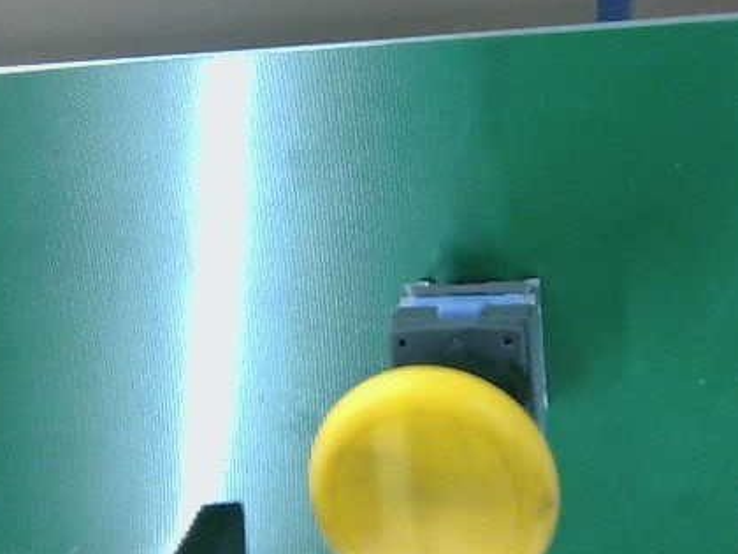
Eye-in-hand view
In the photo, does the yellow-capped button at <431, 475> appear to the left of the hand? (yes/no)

yes

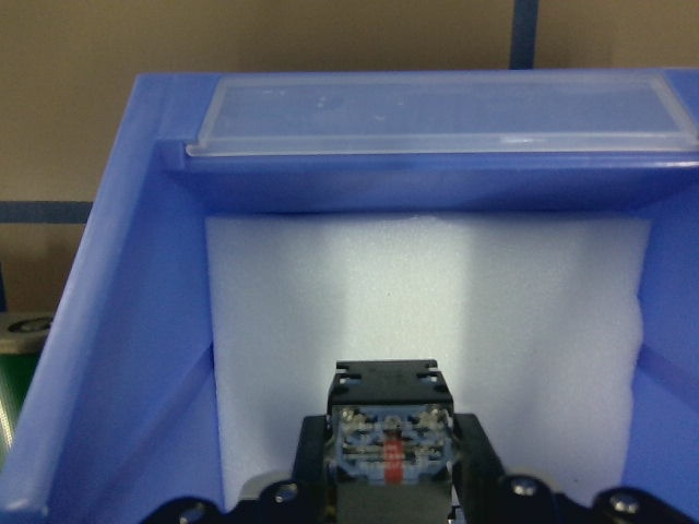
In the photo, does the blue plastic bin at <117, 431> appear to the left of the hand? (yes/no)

yes

